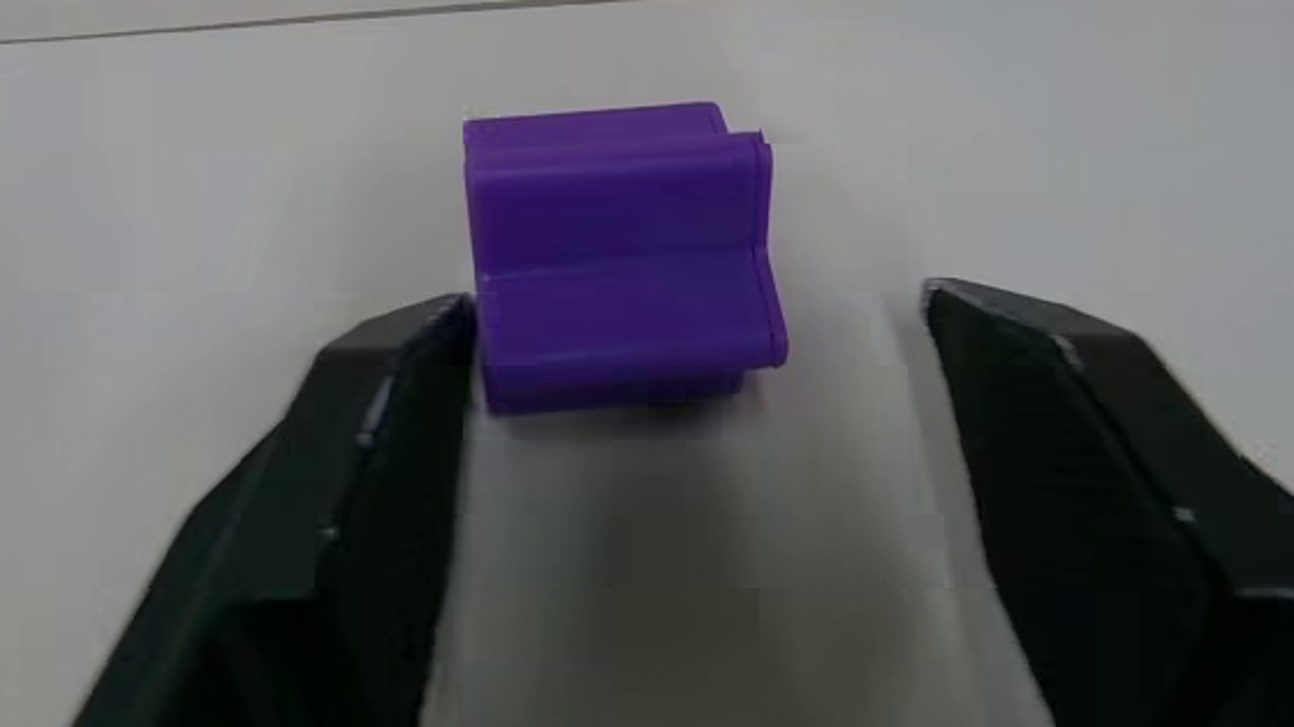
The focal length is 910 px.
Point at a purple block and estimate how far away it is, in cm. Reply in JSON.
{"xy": [619, 221], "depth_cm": 9.5}
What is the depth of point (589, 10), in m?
0.143
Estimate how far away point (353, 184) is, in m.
0.119
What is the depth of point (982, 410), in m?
0.087
